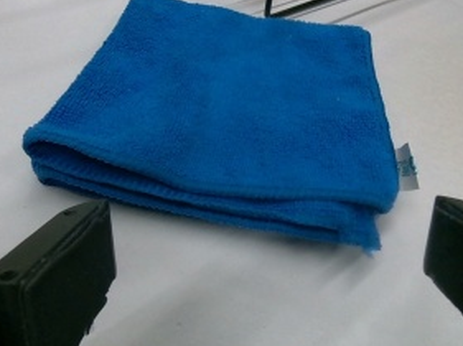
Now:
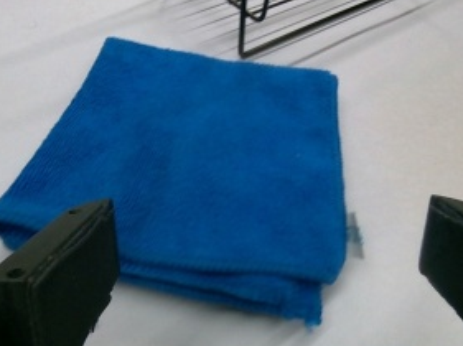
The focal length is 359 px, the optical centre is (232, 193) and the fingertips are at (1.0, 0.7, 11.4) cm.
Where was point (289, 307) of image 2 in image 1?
[347, 232]
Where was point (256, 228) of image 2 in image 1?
[305, 160]
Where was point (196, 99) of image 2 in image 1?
[230, 48]
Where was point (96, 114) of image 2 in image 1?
[129, 57]
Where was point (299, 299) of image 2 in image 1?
[356, 225]
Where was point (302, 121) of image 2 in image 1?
[337, 70]
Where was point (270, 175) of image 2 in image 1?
[312, 115]
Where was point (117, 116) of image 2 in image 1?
[151, 60]
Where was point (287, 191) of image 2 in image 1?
[331, 130]
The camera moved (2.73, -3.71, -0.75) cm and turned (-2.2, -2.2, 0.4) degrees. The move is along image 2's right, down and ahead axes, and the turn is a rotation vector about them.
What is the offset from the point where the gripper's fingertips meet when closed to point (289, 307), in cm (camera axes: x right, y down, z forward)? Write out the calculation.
In image 1: (347, 232)
Lens distortion: small
With the camera's turn undone = (347, 232) rotated by (2.2, 2.2, -0.4) degrees = (362, 218)
Disparity in y = 218 - 307 = -89 px
Pixels from centre = 218 - 193 = 25 px
Depth = (focal length * move down - pixels from centre * move ahead) / disparity = (359 * (-3.71) - 25 * (-0.75)) / (-89) = (-1331.89 - (-18.75)) / (-89) = -1313.14 / (-89) = 14.8 cm
Right of the camera = (x - centre x) * depth / focal length = (289 - 232) * 14.8 / 359 = 2.3 cm
Down from the camera = (y - centre y) * depth / focal length = (307 - 193) * 14.8 / 359 = 4.7 cm
Offset = (right, down, depth) - fingertips = (2.3, 4.7, 14.8) - (1.0, 0.7, 11.4) = (1.3, 4.0, 3.4) cm
Is that point where the fingertips would close? no
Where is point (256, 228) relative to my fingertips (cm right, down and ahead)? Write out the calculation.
In image 1: (305, 160)
Lens distortion: small
With the camera's turn undone = (305, 160) rotated by (2.2, 2.2, -0.4) degrees = (320, 145)
Disparity in y = 145 - 228 = -83 px
Pixels from centre = 145 - 193 = -48 px
Depth = (focal length * move down - pixels from centre * move ahead) / disparity = (359 * (-3.71) - (-48) * (-0.75)) / (-83) = (-1331.89 - 36) / (-83) = -1367.89 / (-83) = 16.5 cm
Right of the camera = (x - centre x) * depth / focal length = (256 - 232) * 16.5 / 359 = 1.1 cm
Down from the camera = (y - centre y) * depth / focal length = (228 - 193) * 16.5 / 359 = 1.6 cm
Offset = (right, down, depth) - fingertips = (1.1, 1.6, 16.5) - (1.0, 0.7, 11.4) = (0.1, 0.9, 5.1) cm
Is that point where the fingertips would close? no
